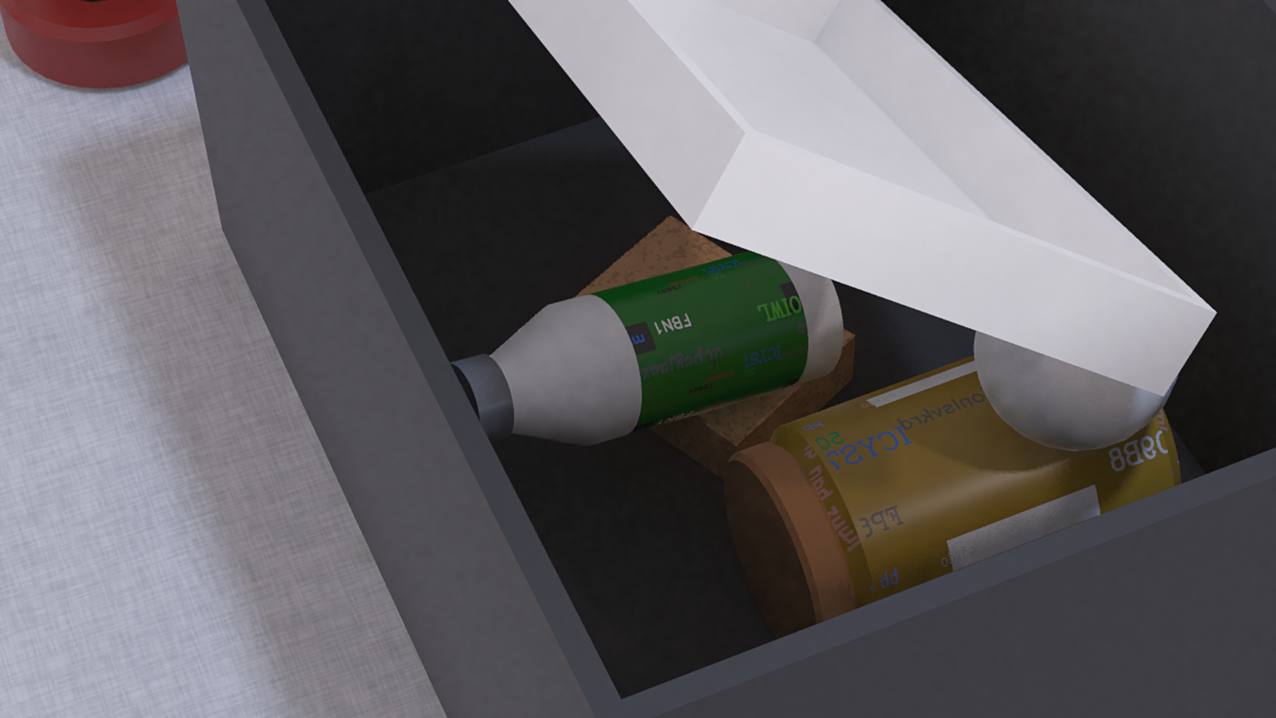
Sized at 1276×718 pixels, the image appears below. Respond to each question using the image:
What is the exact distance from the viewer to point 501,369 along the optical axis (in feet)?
3.041

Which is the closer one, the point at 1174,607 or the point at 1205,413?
the point at 1174,607

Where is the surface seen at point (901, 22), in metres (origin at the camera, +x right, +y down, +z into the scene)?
(0.094, -0.120, 0.980)

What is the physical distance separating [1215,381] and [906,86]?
0.502 feet

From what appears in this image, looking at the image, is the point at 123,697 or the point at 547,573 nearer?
the point at 547,573

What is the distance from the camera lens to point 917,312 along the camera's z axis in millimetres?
1060

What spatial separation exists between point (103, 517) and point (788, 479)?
26.6 centimetres

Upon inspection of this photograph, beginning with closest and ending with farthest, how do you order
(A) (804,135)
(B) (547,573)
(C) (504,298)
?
(B) (547,573) < (A) (804,135) < (C) (504,298)

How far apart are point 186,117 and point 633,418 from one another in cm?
29.4

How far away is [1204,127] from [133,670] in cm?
41.5

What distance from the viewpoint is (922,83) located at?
37.51 inches

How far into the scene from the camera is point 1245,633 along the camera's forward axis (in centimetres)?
80.6

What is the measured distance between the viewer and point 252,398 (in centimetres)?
104.3

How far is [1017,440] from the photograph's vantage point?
3.009 ft

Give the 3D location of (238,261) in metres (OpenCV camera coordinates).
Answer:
(-0.157, -0.038, 1.082)

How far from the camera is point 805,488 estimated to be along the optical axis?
0.907 m

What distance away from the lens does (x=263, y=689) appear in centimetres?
96.2

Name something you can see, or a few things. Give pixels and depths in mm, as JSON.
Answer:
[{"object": "bottle", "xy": [657, 351], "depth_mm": 937}]
